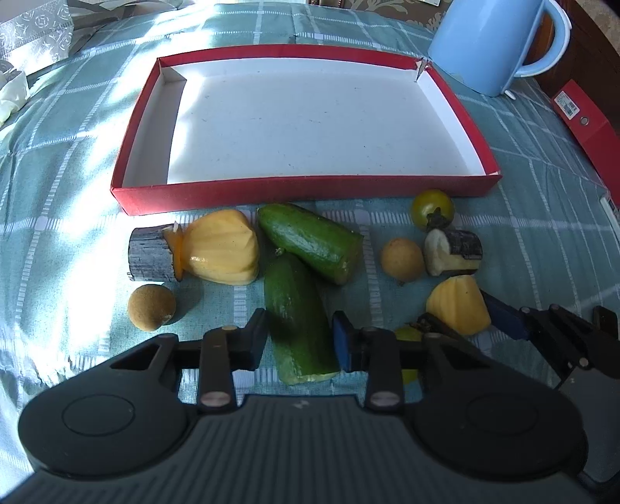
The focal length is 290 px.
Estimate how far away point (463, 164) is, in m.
0.254
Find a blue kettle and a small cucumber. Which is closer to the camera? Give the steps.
Blue kettle: pixel (481, 42), depth ≈ 29.1 cm
Small cucumber: pixel (324, 244), depth ≈ 16.5 cm
Comparison: 16.5 < 29.1
Closer to the camera: small cucumber
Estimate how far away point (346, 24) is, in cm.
39.3
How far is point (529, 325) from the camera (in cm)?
13.9
